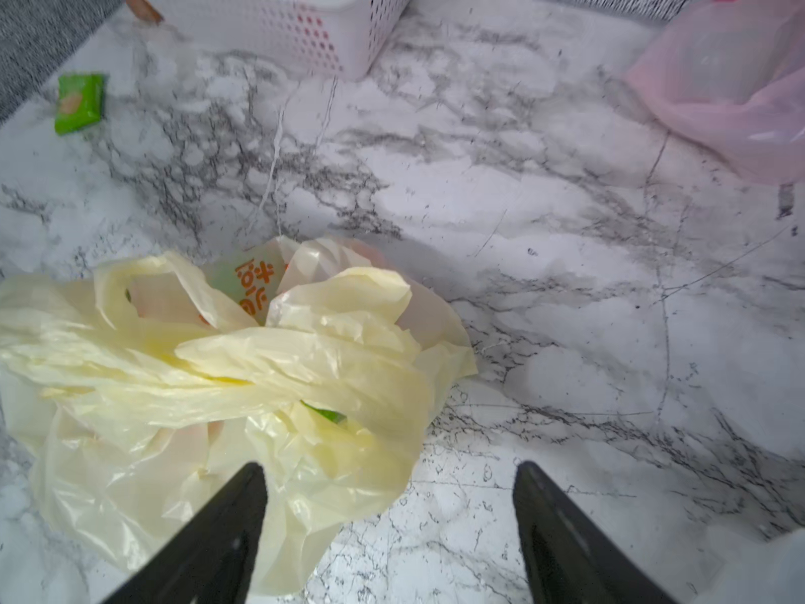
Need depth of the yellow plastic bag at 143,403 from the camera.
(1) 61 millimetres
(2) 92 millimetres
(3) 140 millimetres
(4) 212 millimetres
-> (3) 140 millimetres
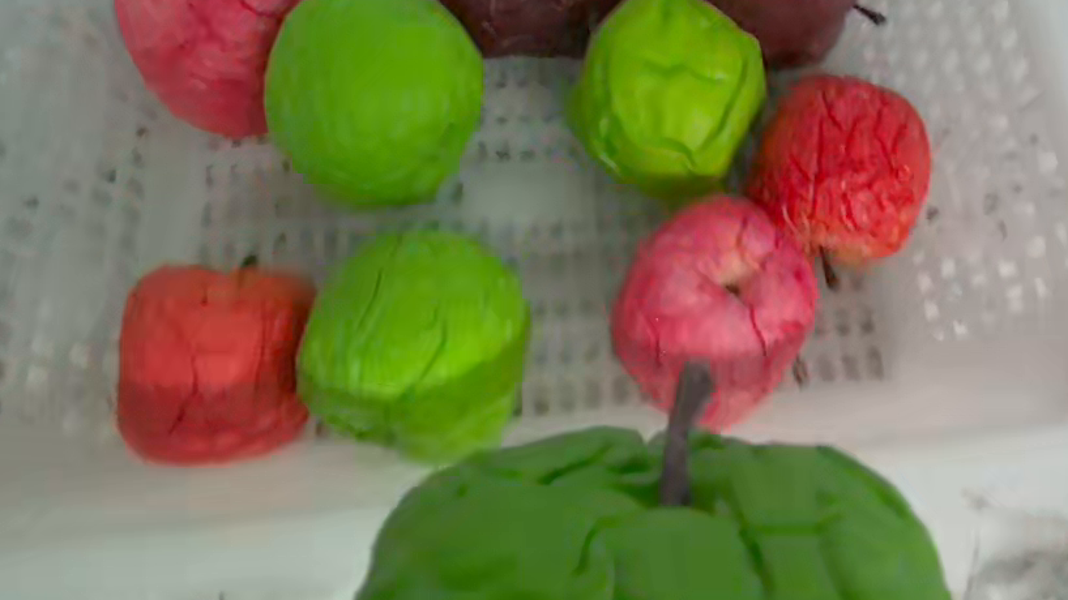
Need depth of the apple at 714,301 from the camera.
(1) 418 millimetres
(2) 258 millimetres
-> (2) 258 millimetres
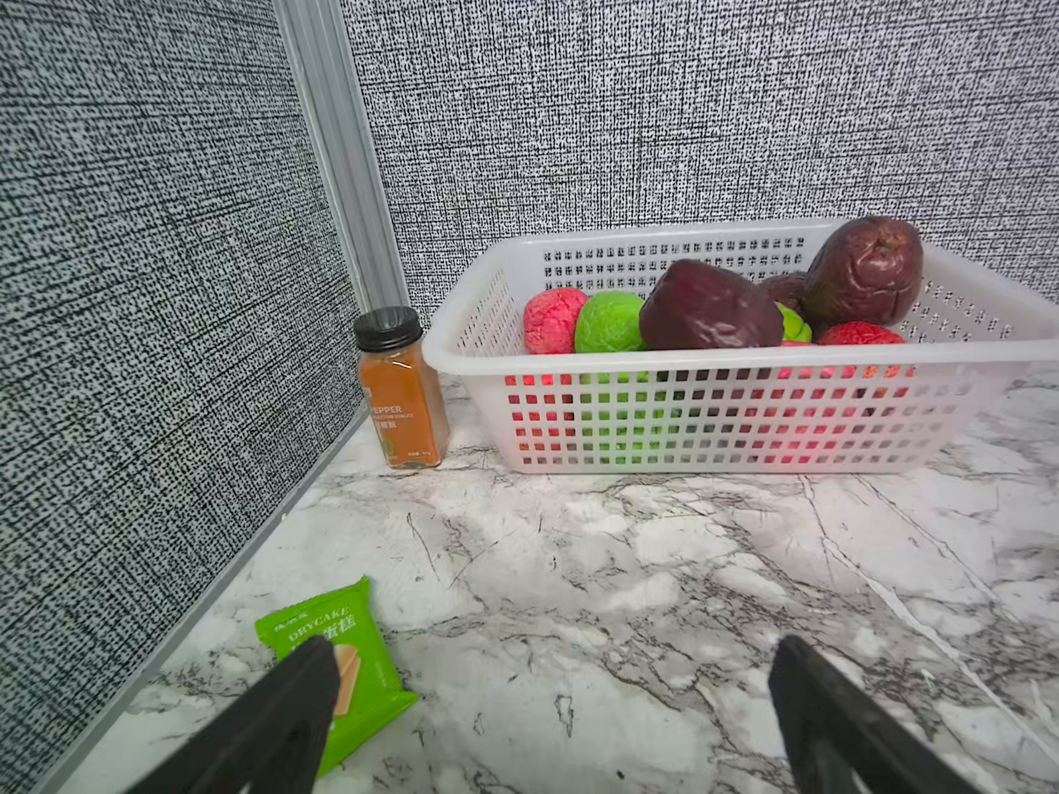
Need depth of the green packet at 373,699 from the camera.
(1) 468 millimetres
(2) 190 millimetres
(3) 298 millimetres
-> (2) 190 millimetres
